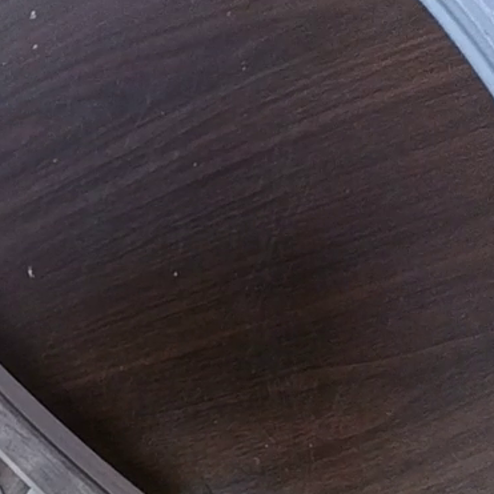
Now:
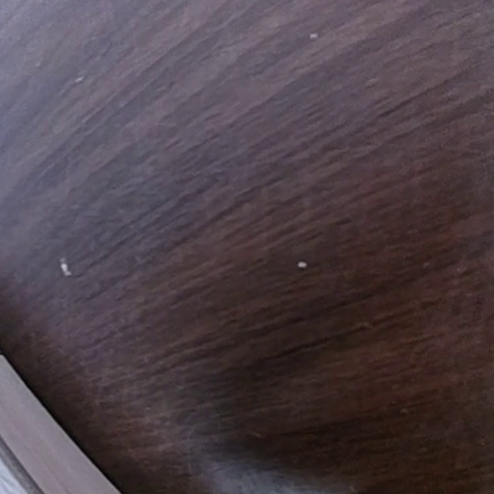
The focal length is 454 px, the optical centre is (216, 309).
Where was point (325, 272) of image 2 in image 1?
[186, 277]
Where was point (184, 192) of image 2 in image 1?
[116, 235]
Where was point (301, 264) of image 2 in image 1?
[175, 273]
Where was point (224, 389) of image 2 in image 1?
[128, 339]
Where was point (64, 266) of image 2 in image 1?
[30, 272]
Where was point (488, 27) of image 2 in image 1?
[279, 168]
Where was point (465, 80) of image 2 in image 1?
[263, 193]
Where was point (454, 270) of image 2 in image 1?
[248, 277]
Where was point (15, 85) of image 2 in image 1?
[2, 152]
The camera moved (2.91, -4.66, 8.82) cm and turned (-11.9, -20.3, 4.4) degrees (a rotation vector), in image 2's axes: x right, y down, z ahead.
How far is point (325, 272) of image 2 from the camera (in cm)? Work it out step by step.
In image 1: (186, 277)
Lens distortion: small
Without the rotation = (186, 277) rotated by (11.9, 20.3, -4.4) degrees = (347, 171)
Disparity in y = 171 - 272 = -101 px
Pixels from centre = 171 - 309 = -138 px
Depth = (focal length * move down - pixels from centre * move ahead) / disparity = (454 * (-4.66) - (-138) * 8.82) / (-101) = (-2115.64 - (-1217.16)) / (-101) = -898.48 / (-101) = 8.9 cm
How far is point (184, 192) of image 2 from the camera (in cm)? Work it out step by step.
In image 1: (116, 235)
Lens distortion: small
Without the rotation = (116, 235) rotated by (11.9, 20.3, -4.4) degrees = (269, 137)
Disparity in x = 269 - 184 = 85 px
Pixels from centre = 269 - 216 = 53 px
Depth = (focal length * move right - pixels from centre * move ahead) / disparity = (454 * 2.91 - 53 * 8.82) / 85 = (1321.14 - 467.46) / 85 = 853.68 / 85 = 10.0 cm
